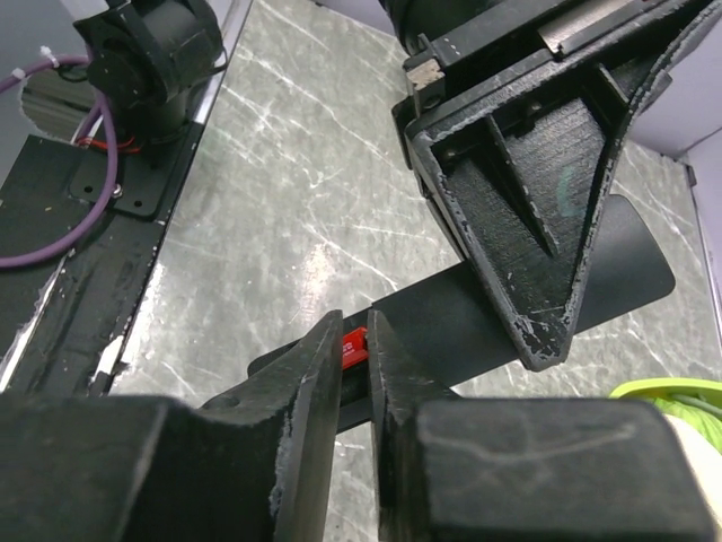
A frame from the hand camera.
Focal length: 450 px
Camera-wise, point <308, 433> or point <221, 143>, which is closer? Point <308, 433>
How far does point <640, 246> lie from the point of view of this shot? 14.2 centimetres
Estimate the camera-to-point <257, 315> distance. 39.8 centimetres
